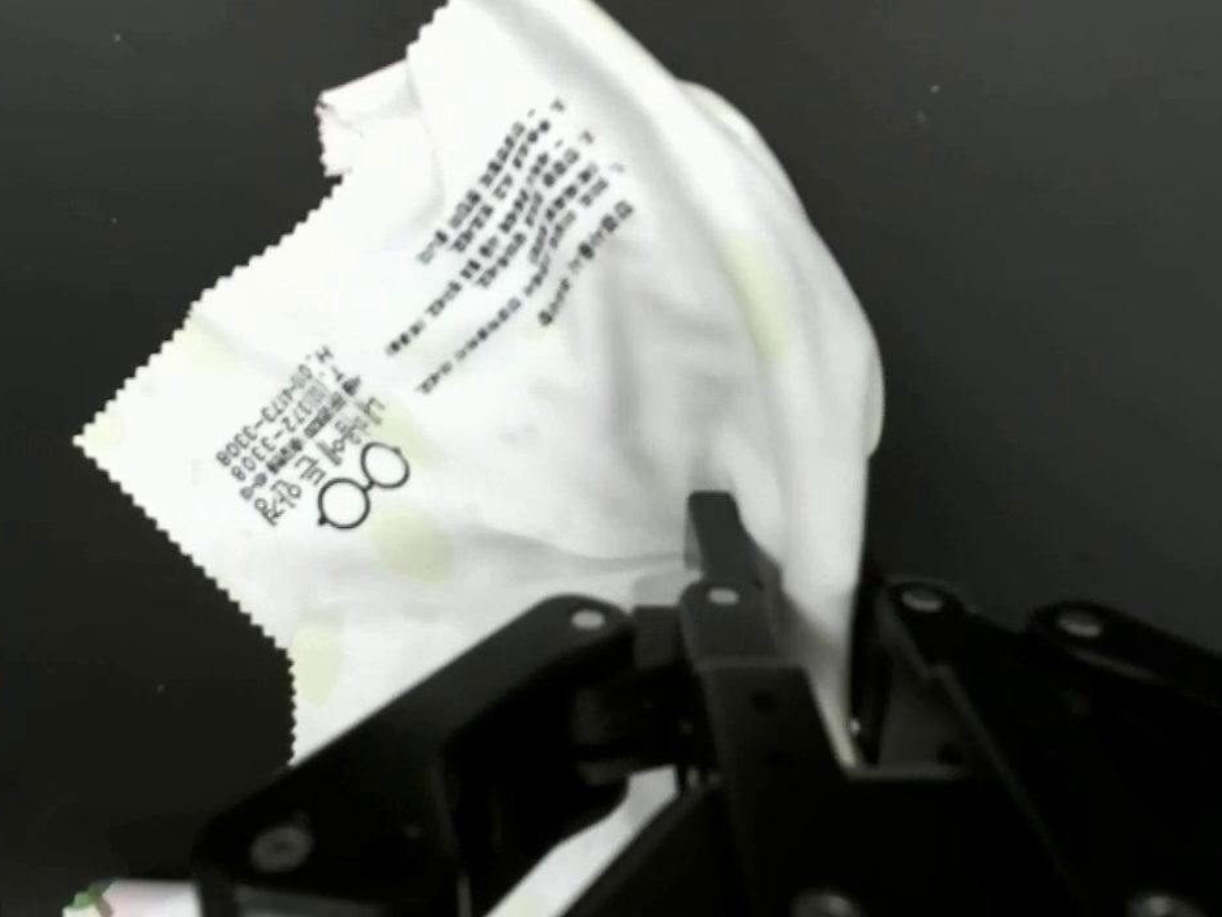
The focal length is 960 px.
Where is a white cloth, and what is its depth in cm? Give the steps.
Pixel: (545, 341)
Opposite edges: (263, 629), (818, 237)
Size in the image = sqrt((818 - 263)^2 + (629 - 237)^2) = 679 px
True size ≈ 13.2 cm
Distance from the camera = focal length * true size / size in the image = 960 * 13.2 / 679 = 18.7 cm
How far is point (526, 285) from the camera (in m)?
0.172
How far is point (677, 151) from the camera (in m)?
0.155
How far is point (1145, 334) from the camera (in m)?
0.173
